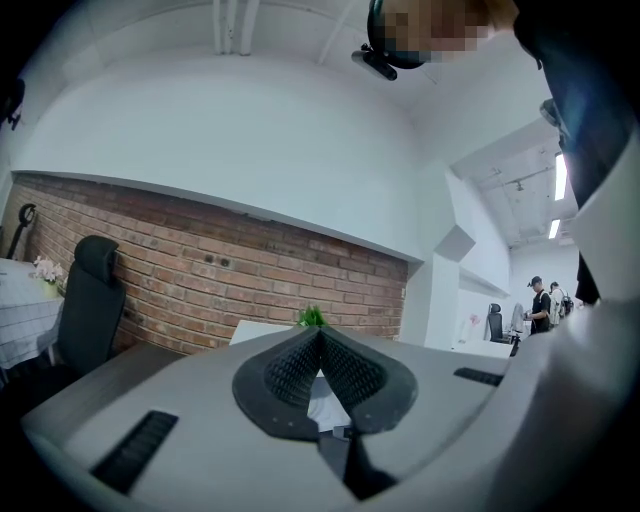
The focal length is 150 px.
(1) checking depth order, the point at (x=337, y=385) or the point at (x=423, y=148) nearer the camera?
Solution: It's the point at (x=337, y=385).
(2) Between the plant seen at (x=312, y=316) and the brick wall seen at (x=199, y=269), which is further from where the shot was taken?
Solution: It's the brick wall.
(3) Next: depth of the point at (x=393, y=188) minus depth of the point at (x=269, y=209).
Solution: 284 millimeters farther.
